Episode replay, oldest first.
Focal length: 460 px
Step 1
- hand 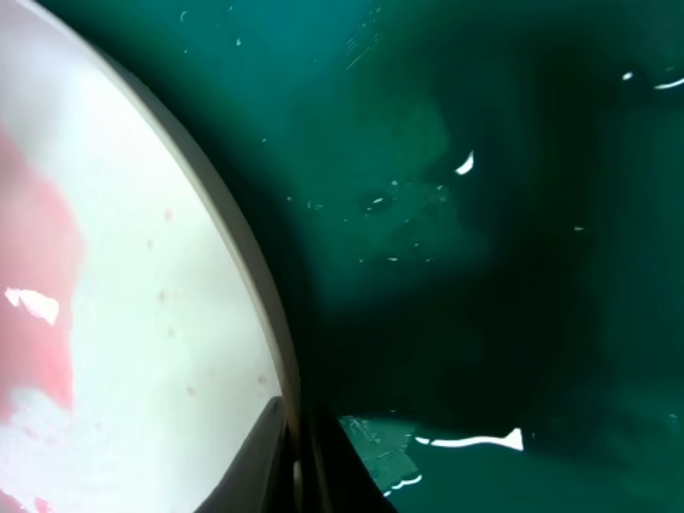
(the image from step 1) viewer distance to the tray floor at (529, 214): 8.2 cm.
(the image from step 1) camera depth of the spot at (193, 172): 9.6 cm.
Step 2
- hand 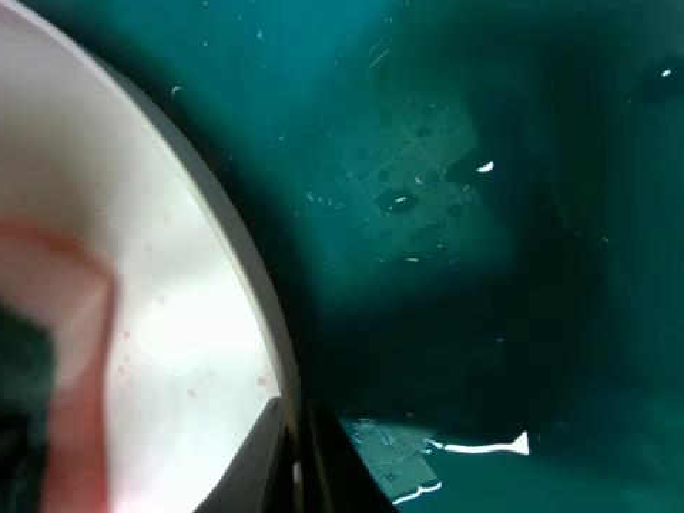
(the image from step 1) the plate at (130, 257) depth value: 11.1 cm.
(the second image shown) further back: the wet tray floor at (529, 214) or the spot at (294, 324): The spot at (294, 324).
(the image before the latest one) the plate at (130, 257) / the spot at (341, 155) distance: 6.0 cm.
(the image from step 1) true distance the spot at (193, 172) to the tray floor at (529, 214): 6.6 cm.
